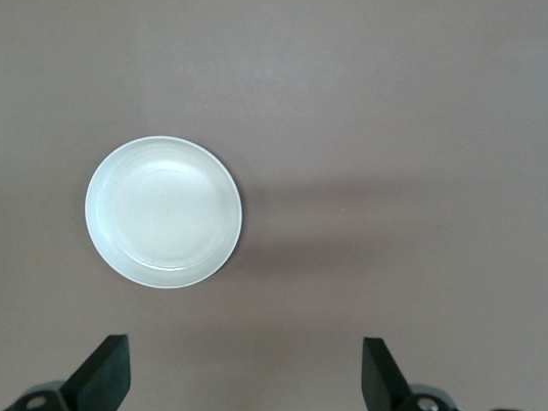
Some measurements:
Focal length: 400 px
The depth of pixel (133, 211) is 521 mm.
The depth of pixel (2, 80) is 494 mm.
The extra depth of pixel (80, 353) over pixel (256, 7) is 89 mm.
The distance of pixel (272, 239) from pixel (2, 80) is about 398 mm.
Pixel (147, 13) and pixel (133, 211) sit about 247 mm from each other.
